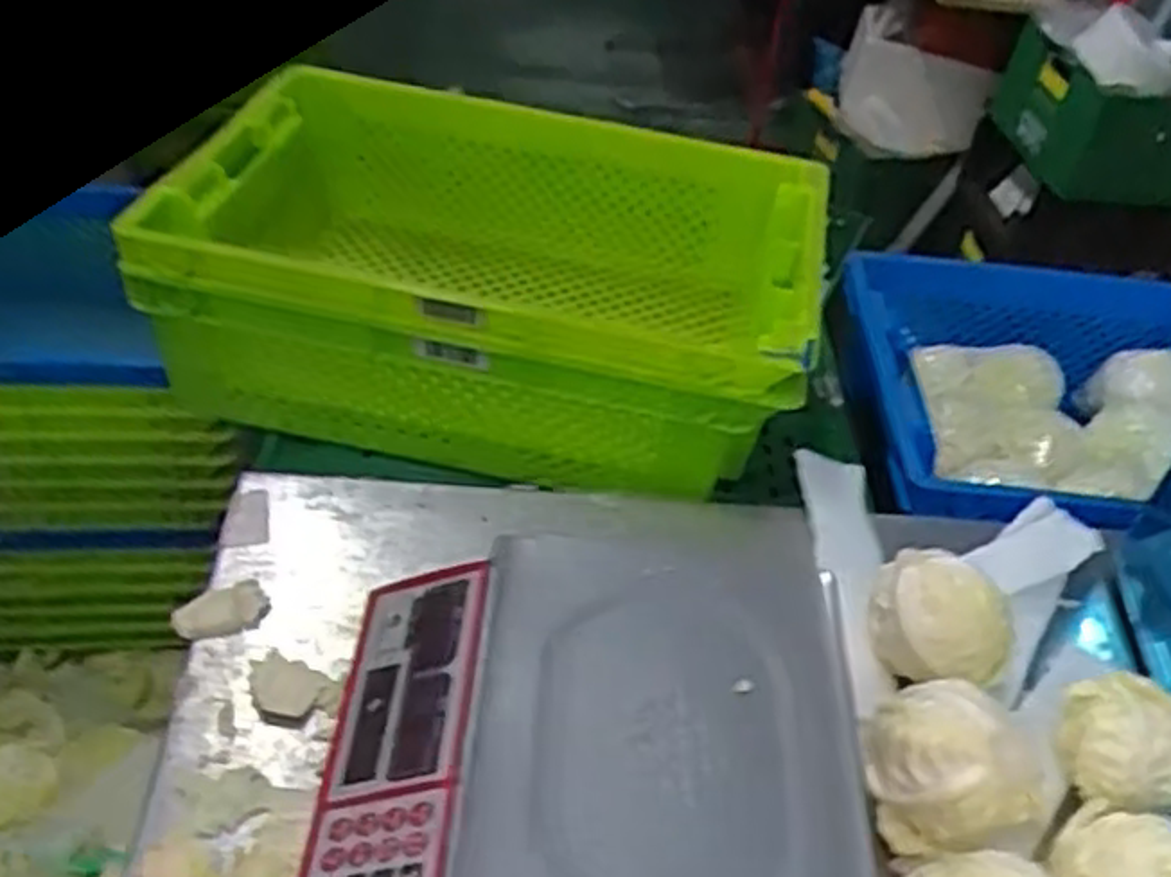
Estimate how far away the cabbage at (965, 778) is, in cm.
69.9
